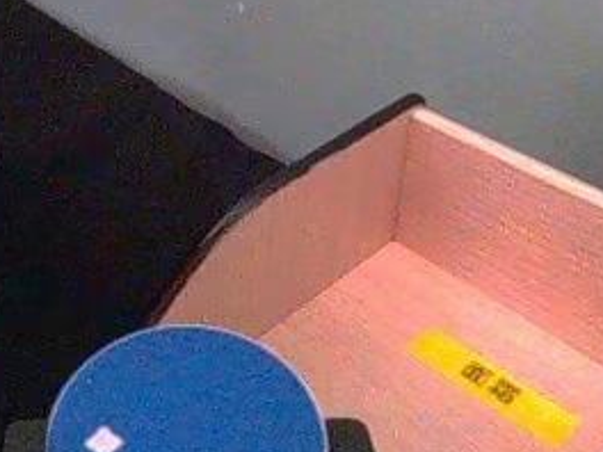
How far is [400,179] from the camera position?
0.999 ft

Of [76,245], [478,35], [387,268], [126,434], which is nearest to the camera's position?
[126,434]

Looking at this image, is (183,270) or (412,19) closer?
(183,270)

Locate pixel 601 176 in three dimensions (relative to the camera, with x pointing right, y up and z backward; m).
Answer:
(0.111, 0.019, -0.360)

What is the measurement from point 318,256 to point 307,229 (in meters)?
0.017

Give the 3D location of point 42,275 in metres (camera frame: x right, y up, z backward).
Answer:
(-0.124, -0.024, -0.420)

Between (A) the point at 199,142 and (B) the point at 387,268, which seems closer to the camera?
(B) the point at 387,268

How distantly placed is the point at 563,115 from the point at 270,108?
0.568 feet

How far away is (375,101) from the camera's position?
1.407 feet

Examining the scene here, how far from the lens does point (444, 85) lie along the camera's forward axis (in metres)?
0.395

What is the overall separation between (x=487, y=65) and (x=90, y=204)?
20.9 cm

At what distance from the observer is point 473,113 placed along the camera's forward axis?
15.32 inches

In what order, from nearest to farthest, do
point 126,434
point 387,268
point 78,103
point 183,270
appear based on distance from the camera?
1. point 126,434
2. point 183,270
3. point 387,268
4. point 78,103

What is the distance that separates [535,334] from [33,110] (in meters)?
0.343

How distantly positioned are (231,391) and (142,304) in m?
0.258

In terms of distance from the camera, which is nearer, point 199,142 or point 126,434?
point 126,434

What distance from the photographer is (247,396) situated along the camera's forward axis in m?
0.157

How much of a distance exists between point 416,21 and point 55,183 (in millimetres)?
208

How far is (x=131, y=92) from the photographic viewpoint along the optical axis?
543 millimetres

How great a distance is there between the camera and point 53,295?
0.410 metres

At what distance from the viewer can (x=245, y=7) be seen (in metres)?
0.465

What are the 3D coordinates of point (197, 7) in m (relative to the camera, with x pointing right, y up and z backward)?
(-0.058, 0.122, -0.495)

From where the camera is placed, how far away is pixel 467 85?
385 millimetres
